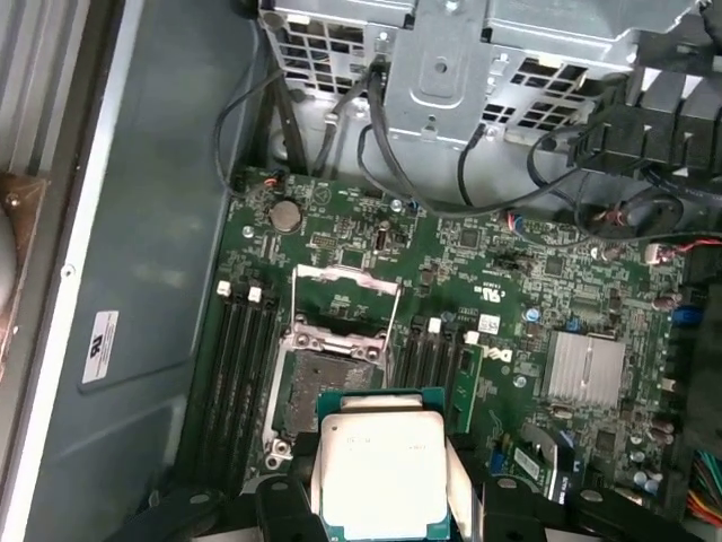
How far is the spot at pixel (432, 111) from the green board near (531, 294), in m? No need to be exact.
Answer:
About 0.14 m.
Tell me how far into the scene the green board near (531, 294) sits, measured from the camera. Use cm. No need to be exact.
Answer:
About 29 cm.
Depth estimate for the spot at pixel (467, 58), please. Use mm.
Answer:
About 220 mm.
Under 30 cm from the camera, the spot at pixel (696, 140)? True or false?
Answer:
True.
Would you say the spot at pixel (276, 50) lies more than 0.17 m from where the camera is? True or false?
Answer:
True.
